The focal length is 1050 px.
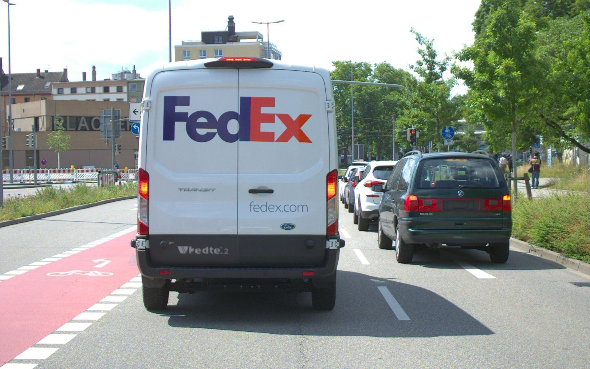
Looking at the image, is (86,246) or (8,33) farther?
(8,33)

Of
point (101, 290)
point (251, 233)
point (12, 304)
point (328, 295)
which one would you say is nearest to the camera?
point (251, 233)

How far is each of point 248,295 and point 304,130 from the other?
2024mm

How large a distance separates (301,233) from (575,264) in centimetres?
725

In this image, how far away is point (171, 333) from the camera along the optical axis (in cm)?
968

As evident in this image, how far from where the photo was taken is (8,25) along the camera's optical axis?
29092 mm

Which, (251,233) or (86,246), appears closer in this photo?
(251,233)

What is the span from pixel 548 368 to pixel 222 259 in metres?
3.24

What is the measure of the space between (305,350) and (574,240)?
28.3 feet

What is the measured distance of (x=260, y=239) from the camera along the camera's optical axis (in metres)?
9.80

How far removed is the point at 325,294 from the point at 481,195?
6.53 meters

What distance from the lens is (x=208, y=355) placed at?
8505 millimetres

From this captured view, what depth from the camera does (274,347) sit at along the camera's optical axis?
8901mm

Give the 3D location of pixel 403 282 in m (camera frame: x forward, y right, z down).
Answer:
(13.99, 1.47, 1.34)

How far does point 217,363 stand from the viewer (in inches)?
321

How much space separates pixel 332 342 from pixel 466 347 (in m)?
1.14

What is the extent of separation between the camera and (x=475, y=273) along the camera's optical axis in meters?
15.1

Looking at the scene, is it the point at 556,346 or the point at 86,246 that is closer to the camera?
the point at 556,346

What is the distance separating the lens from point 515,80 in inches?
912

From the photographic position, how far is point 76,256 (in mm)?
17483

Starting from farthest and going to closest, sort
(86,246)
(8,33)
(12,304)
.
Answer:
1. (8,33)
2. (86,246)
3. (12,304)

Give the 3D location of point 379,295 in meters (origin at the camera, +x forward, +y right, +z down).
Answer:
(12.46, 1.02, 1.35)

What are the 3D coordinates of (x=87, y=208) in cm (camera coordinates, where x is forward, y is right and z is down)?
(3369, -657, 87)
